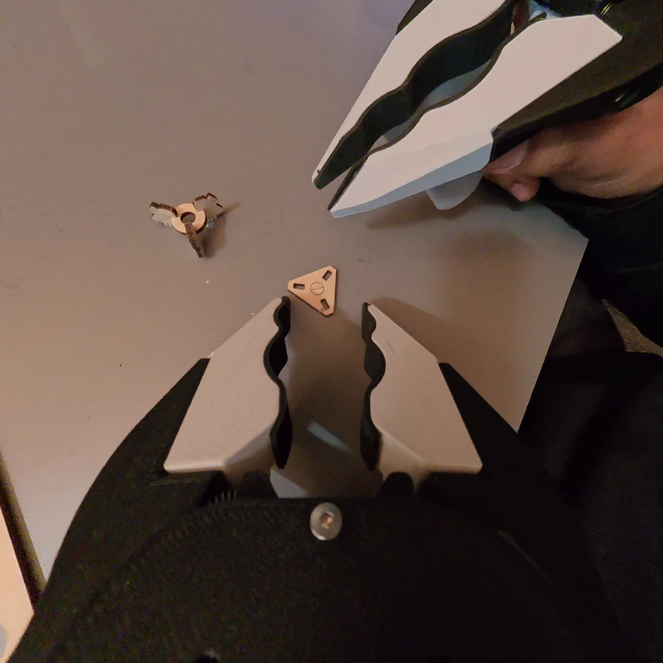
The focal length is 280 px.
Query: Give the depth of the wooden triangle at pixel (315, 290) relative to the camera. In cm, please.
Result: About 15.7 cm from the camera.
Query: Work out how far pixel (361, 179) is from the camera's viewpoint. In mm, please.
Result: Pixel (361, 179) sits about 114 mm away.
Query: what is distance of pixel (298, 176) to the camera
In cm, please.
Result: 17.4 cm.
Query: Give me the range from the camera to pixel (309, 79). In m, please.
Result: It's about 0.192 m away.
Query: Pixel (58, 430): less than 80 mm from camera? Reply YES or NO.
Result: NO
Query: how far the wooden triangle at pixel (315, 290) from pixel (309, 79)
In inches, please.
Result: Roughly 6.1 in in a straight line.
